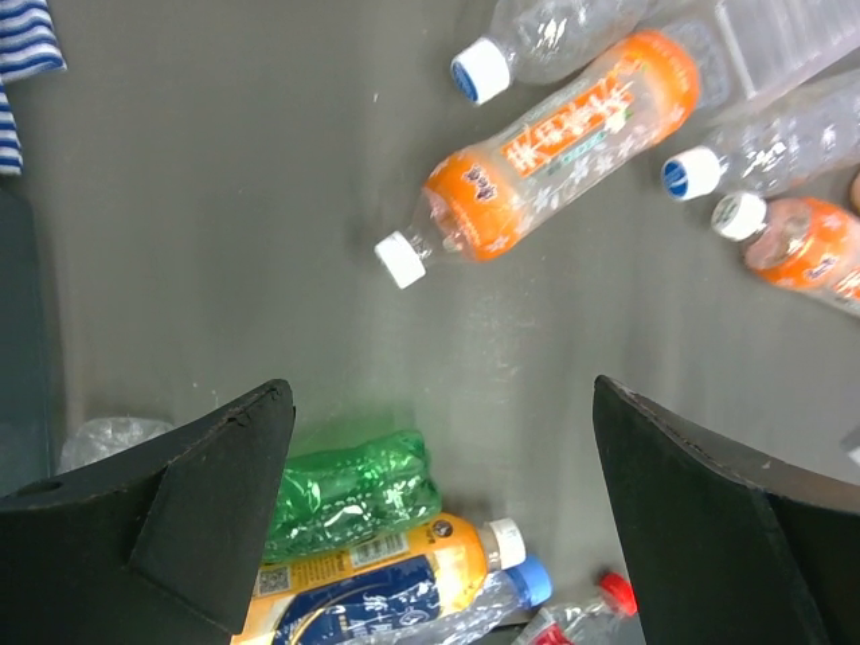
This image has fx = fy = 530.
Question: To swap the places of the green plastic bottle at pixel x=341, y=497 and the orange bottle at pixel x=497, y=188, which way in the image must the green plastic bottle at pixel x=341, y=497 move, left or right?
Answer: right

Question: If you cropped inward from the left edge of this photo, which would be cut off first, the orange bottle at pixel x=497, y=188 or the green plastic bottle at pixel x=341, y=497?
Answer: the green plastic bottle

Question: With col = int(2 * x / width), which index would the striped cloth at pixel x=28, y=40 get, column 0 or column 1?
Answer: column 0

